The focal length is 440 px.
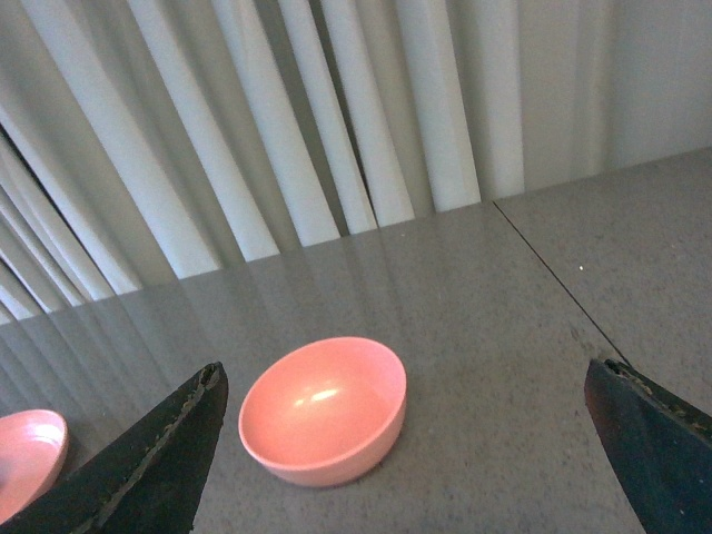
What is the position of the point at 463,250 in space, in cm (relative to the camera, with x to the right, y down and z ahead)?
(14.2, -2.9, 59.1)

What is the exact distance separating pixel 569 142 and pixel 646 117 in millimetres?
116

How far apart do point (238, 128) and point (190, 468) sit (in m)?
0.641

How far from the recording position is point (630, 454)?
0.085 meters

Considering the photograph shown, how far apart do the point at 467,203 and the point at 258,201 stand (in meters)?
0.336

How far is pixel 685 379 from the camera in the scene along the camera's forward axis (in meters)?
0.334

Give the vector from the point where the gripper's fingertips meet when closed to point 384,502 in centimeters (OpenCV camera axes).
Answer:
(1.2, 14.0, 21.1)

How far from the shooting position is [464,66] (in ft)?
2.075

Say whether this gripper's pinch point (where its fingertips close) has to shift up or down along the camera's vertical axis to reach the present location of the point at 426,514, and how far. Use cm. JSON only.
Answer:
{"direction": "down", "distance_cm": 14.0}

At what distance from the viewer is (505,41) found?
1.960ft

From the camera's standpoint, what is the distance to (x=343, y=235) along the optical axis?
29.27 inches

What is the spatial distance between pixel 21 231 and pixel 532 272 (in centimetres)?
74.9

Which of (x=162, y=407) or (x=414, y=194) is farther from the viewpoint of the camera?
(x=414, y=194)

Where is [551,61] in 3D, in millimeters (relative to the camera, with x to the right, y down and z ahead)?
(279, -302, 630)

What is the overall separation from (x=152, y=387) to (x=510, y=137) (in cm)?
59.6

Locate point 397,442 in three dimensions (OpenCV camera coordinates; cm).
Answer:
(3.3, 13.6, 35.4)

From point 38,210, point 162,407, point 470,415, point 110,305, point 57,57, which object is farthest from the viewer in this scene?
point 110,305

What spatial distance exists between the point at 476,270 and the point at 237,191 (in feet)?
1.242

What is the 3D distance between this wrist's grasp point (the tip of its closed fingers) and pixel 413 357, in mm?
344

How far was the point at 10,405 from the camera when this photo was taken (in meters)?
0.549

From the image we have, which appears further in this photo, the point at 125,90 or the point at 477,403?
the point at 125,90

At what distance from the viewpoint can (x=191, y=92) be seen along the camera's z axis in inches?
23.61

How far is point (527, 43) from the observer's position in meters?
0.612

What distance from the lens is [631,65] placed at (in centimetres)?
63.7

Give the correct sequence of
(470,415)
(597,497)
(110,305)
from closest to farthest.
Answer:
(597,497) < (470,415) < (110,305)

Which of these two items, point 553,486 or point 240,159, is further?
point 240,159

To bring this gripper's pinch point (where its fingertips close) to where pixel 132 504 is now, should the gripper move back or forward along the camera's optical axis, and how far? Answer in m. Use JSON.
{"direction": "back", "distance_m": 0.034}
